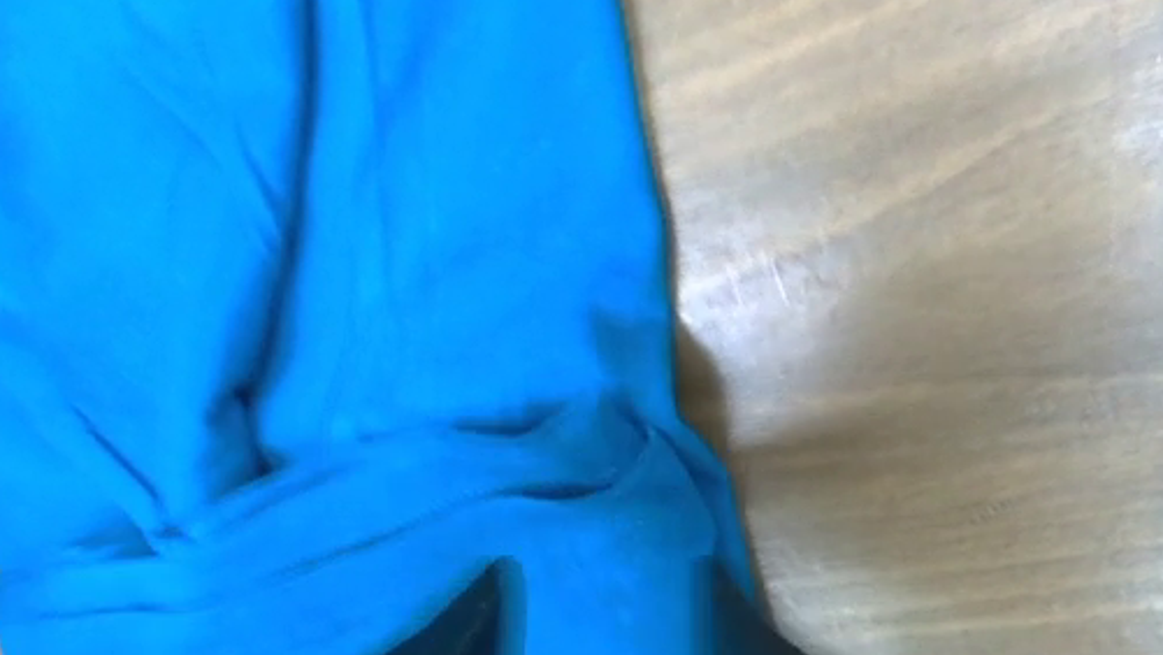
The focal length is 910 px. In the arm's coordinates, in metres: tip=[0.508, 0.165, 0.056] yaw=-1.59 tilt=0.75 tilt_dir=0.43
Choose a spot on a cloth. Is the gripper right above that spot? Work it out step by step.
Cloth: at (279, 296)
Going straight down, the gripper lands at: (667, 529)
Error right in the picture ≈ -0.089 m
Error up in the picture ≈ 0.044 m
Picture right, in the arm's axes = (cos(yaw), sin(yaw)) = (cos(-1.59), sin(-1.59)) = (-0.019, -1.000)
Picture up, in the arm's axes = (-sin(yaw), cos(yaw)) = (1.000, -0.019)
Move = error right × picture right + error up × picture up = -0.089 × (-0.019, -1.000) + 0.044 × (1.000, -0.019) = (0.046, 0.088) m
Goal = tip + move = (0.508, 0.165) + (0.046, 0.088) = (0.554, 0.253) m
Length of the move = √(0.046² + 0.088²) = 0.099 m
Lined up (within 0.02 m)? 0.099 ≥ 0.02, so no
